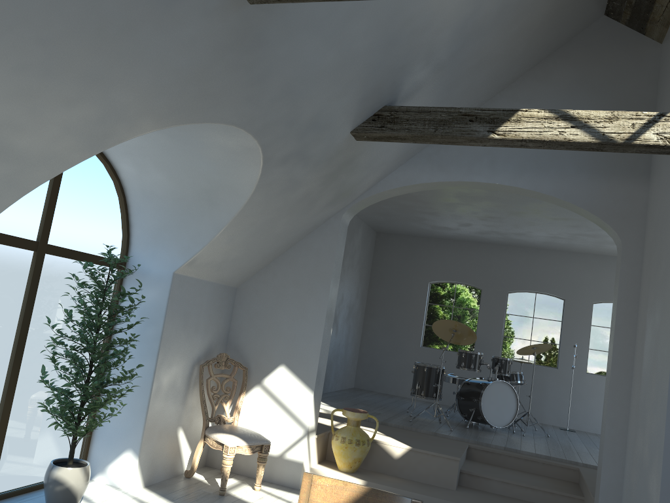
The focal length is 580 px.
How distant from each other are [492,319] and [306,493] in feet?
27.9

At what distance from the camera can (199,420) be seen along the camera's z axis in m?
5.62

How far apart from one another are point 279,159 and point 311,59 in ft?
3.16

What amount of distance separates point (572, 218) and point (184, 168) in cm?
532

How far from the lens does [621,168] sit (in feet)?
16.8

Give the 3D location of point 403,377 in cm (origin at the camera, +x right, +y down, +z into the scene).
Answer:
(124, 228, 1050)

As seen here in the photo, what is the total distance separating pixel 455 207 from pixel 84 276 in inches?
201

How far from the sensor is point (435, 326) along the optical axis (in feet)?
26.3

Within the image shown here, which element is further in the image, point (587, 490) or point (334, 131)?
point (587, 490)

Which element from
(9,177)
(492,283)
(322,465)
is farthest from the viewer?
(492,283)

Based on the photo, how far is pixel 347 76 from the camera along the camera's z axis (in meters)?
3.93

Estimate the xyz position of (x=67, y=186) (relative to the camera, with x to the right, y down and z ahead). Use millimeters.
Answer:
(-2048, -493, 4435)

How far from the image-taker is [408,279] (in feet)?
35.4

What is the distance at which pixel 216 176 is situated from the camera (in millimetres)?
4546

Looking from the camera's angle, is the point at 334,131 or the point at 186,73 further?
the point at 334,131

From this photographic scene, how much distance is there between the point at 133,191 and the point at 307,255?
5.91 feet

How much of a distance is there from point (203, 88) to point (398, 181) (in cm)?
283

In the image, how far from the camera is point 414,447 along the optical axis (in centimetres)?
601

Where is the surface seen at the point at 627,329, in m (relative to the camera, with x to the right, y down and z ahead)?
(2.47, 0.65, 4.89)

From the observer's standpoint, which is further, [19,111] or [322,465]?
[322,465]

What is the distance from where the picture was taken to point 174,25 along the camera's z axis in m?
2.77

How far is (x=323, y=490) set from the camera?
2216mm

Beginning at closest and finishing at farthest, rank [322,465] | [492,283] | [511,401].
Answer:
[322,465] → [511,401] → [492,283]
